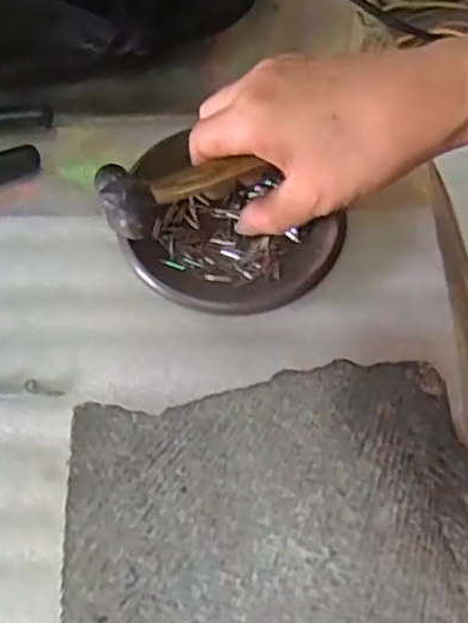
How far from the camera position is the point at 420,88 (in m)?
0.31

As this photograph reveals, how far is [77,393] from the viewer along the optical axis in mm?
351

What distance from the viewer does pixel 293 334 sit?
363 millimetres

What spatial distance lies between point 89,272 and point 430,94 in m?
0.18

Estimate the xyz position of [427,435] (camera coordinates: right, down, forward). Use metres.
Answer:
(0.073, 0.046, 0.295)

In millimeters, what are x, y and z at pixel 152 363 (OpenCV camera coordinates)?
(-39, 24, 357)

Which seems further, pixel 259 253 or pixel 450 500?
pixel 259 253

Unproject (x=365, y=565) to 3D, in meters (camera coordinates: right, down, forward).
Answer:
(0.045, 0.087, 0.274)

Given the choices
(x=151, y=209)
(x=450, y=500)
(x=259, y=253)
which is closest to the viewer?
(x=450, y=500)

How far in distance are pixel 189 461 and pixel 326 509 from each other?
5.2 centimetres

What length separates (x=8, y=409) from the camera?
34.8 centimetres

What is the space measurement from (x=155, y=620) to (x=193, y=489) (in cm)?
4.4

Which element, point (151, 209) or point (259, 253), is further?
point (259, 253)

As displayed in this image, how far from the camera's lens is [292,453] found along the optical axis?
28.9cm

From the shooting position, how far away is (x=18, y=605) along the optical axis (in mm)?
314

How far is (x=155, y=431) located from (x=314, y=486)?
0.203 feet

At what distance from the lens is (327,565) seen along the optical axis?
27.3cm

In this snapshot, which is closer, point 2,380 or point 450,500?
point 450,500

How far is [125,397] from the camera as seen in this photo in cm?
34.9

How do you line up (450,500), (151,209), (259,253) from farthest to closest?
(259,253)
(151,209)
(450,500)

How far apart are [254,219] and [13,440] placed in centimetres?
14.7

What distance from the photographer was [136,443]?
0.29 metres

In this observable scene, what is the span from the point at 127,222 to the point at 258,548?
14.0cm
